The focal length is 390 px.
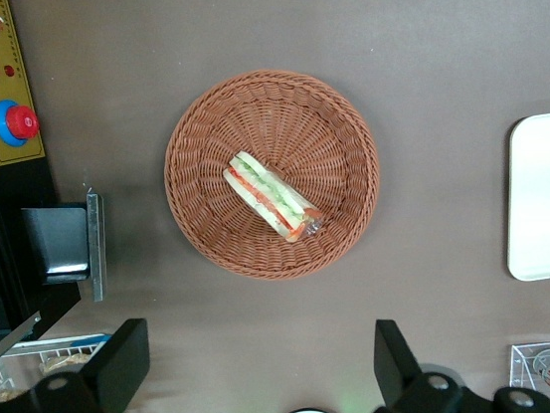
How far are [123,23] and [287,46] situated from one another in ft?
0.74

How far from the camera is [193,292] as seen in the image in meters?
0.65

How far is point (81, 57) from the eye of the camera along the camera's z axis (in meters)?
0.54

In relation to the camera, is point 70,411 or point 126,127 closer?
point 70,411

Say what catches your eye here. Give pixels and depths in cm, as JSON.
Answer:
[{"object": "sandwich", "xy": [271, 195], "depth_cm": 49.5}, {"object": "basket", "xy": [206, 117], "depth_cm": 52.6}]

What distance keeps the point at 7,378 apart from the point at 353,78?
77.9 cm

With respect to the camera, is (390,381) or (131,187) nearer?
(390,381)

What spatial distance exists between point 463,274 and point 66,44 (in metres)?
0.69

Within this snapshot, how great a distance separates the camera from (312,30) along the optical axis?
0.52 meters

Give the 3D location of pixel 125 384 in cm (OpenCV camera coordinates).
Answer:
(-5.0, 6.0, 13.2)

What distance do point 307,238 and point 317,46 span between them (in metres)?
0.28

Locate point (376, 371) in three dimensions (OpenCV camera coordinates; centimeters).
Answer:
(3.8, 6.2, 14.3)

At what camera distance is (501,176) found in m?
0.56

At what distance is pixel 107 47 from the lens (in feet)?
1.76

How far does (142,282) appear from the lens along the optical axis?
0.65 metres

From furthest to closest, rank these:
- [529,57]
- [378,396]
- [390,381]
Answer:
[378,396] → [529,57] → [390,381]

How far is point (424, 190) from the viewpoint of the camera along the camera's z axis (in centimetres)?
57.7

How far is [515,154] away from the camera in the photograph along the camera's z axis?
54.9 cm
